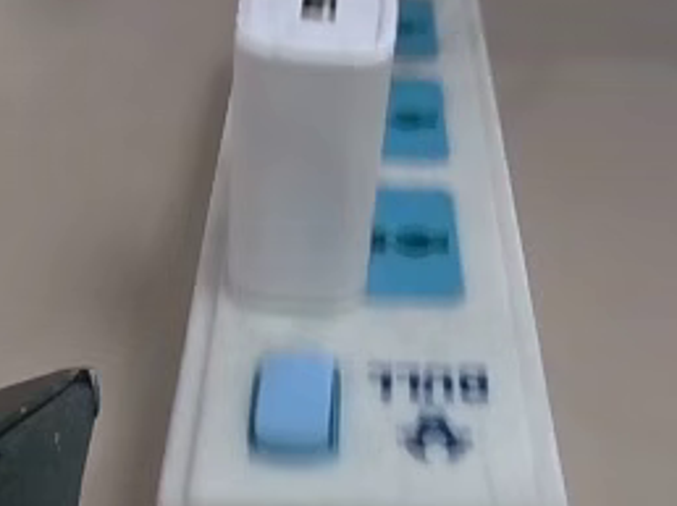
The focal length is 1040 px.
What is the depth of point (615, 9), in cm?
31.4
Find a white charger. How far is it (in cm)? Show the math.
Pixel: (305, 119)
Edge pixels: (228, 116), (384, 134)
Apparent size = √((384 − 228)² + (134 − 116)²) = 157 px
Physical size ≈ 2.2 cm
Depth = focal length × physical size ÷ apparent size = 1040 × 2.2 ÷ 157 = 14.6 cm
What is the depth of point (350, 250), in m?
0.157
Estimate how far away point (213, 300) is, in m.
0.169
